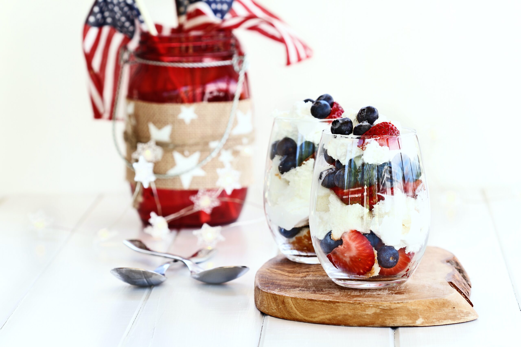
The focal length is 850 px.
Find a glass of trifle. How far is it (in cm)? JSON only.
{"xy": [369, 201], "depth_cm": 57.3}
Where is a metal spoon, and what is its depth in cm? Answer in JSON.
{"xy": [193, 267], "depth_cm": 68.0}
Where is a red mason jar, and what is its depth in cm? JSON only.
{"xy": [186, 92], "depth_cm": 78.7}
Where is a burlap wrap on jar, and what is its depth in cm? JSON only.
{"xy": [192, 141], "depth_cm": 79.0}
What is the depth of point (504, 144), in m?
0.961
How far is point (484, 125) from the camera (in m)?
0.958
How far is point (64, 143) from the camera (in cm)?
100.1
